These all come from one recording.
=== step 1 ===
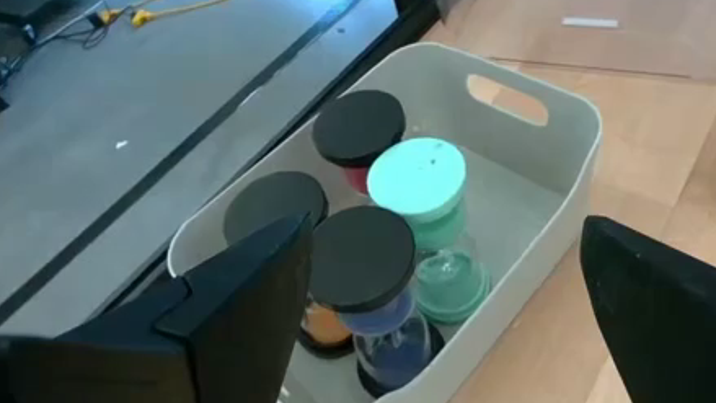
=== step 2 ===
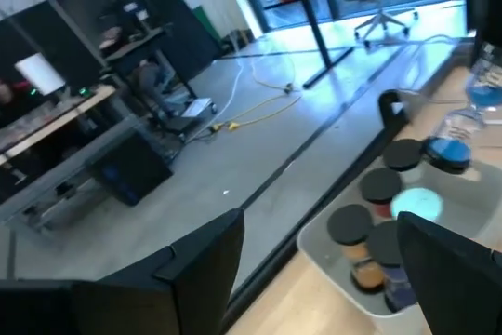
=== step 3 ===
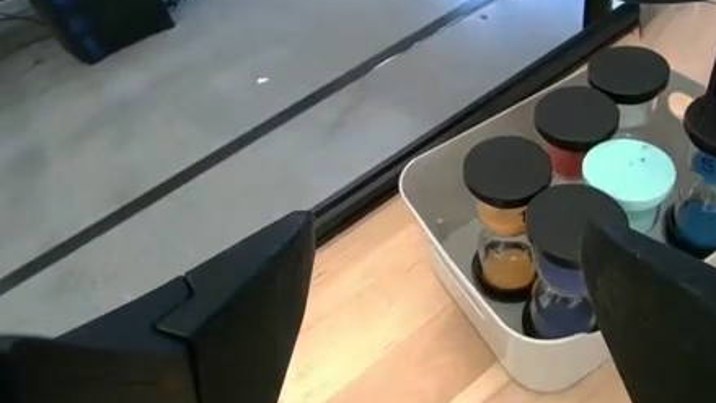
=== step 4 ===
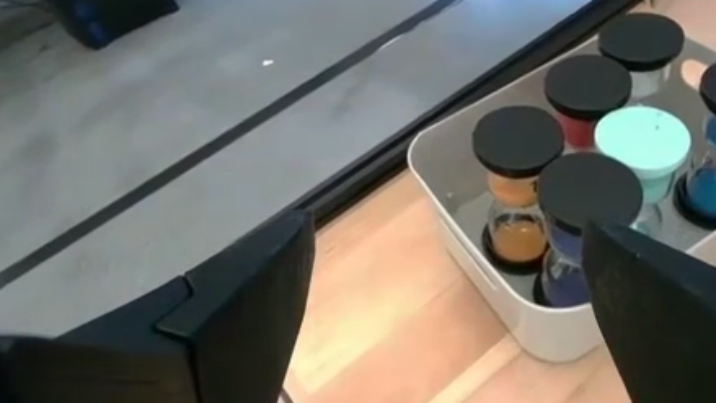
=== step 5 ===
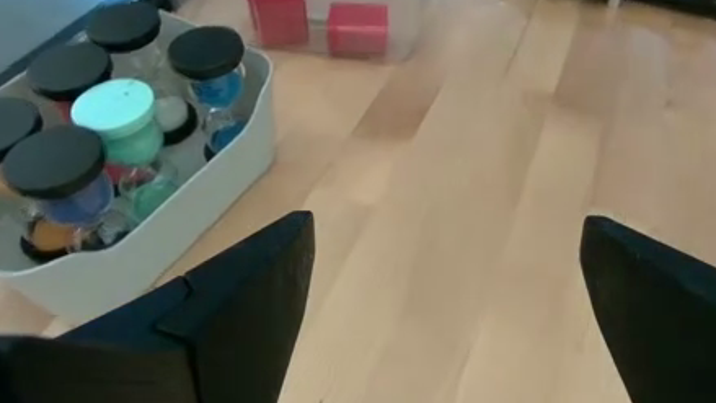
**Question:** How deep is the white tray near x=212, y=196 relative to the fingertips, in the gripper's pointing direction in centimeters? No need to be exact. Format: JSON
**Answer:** {"result_cm": 21}

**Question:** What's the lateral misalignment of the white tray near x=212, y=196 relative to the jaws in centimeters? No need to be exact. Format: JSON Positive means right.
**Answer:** {"right_cm": -13}

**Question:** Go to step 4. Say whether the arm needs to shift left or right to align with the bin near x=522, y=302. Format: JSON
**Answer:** {"result": "right"}

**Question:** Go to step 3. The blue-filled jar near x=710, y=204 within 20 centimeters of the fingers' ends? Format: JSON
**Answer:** {"result": false}

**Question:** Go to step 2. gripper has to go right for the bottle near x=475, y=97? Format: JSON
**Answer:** {"result": true}

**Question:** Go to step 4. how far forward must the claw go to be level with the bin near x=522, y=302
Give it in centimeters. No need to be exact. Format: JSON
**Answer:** {"result_cm": 10}

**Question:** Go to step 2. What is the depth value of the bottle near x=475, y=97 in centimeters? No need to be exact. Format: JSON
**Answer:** {"result_cm": 23}

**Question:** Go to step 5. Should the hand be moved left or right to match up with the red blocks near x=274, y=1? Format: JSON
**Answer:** {"result": "left"}

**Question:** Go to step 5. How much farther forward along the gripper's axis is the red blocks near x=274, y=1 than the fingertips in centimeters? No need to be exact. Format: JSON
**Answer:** {"result_cm": 38}

